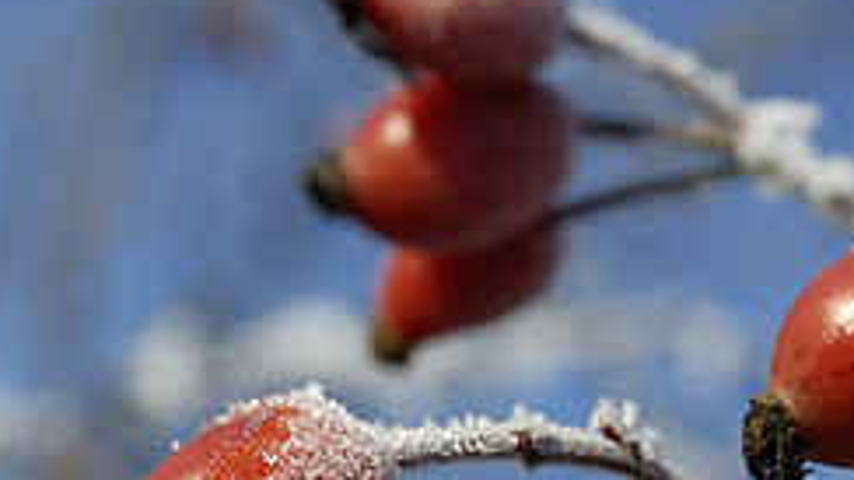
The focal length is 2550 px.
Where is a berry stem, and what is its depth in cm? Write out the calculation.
Position in the image: (638, 190)
Edge pixels: (533, 225), (736, 166)
Apparent size = sqrt((736 - 533)^2 + (225 - 166)^2) = 211 px
True size ≈ 1.7 cm
Distance = focal length * true size / apparent size = 2550 * 1.7 / 211 = 20.5 cm
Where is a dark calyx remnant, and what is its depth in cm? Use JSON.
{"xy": [775, 446], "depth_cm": 14.5}
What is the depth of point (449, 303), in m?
0.219
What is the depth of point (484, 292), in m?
0.219
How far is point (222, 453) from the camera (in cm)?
14.0
